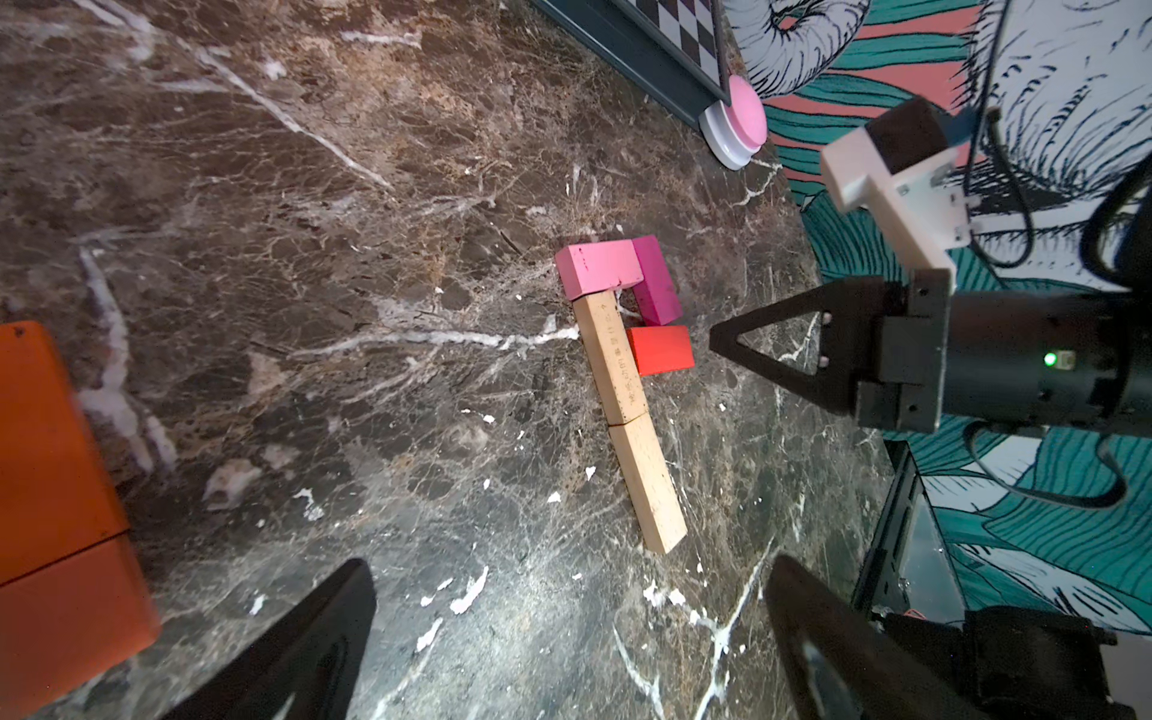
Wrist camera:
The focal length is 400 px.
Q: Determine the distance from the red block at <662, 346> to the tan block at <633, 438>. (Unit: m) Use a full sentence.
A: From the red block at <662, 346> to the tan block at <633, 438> it is 0.065 meters.
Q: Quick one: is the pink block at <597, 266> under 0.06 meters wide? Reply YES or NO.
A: YES.
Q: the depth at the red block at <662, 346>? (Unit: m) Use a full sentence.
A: The red block at <662, 346> appears at a camera distance of 0.272 meters.
